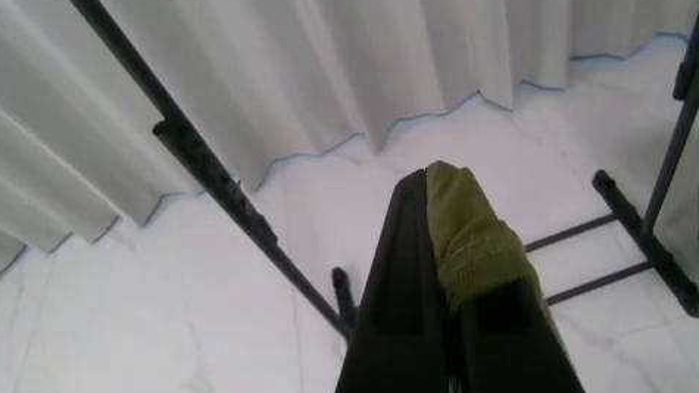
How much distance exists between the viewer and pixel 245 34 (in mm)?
1227

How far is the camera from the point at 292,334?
1.207 metres

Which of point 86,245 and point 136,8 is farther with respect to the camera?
point 86,245

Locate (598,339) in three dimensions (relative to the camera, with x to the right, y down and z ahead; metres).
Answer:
(0.531, 0.305, 0.967)

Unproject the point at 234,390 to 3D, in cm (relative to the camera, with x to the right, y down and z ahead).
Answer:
(-27.1, 46.7, 116.4)

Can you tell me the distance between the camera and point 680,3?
1297mm

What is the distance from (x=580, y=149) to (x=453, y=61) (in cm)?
43.7

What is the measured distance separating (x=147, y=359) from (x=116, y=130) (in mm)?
644

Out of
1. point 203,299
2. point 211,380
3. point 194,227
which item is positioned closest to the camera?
point 211,380

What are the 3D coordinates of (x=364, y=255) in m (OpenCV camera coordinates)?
(0.044, 0.159, 1.276)

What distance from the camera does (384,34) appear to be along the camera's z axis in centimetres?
128.5

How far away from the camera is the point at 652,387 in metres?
0.882

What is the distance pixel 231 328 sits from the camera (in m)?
1.273

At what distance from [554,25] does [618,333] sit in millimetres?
813

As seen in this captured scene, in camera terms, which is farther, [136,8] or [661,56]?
[661,56]

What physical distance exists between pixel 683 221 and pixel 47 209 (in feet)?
5.742

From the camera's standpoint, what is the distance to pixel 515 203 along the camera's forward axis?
4.032 ft

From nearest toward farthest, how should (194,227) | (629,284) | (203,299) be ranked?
(629,284) < (203,299) < (194,227)

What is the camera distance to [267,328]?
1.239m

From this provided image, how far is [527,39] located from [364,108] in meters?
0.501

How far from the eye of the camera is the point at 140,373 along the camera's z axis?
1281 mm

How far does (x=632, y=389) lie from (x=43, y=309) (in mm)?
1614

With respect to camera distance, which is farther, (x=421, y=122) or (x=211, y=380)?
(x=421, y=122)
